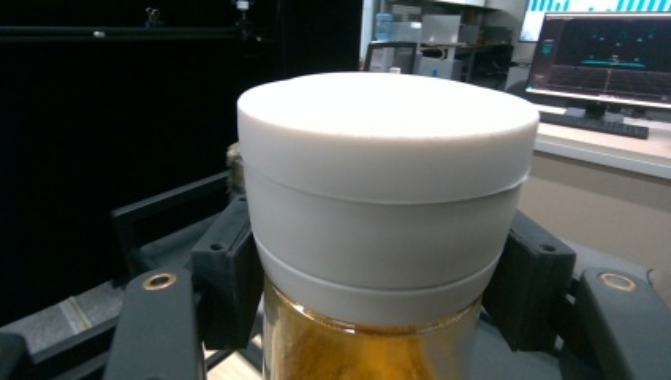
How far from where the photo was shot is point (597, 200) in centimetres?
129.5

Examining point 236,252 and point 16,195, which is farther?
point 16,195

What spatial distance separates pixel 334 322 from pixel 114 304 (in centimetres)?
151.9

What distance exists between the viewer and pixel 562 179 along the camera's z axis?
52.32 inches

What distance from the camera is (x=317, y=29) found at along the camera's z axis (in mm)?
1194

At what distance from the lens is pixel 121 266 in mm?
1269

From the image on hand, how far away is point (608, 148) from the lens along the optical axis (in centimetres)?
122.8

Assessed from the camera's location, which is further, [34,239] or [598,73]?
[598,73]

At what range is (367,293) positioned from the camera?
53 millimetres

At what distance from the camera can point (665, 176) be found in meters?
1.156

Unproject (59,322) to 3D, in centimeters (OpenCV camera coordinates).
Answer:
(-97.6, 46.9, 121.0)

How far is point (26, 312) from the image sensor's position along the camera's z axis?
3.654 ft

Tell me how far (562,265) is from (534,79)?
188.3cm

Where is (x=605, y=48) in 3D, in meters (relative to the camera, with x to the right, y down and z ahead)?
(1.146, -0.600, 1.448)

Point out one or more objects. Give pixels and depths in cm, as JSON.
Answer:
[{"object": "lit monitor", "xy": [605, 51], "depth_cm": 145.2}]

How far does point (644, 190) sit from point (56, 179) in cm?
192.9

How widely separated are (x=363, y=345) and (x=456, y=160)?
0.120 feet
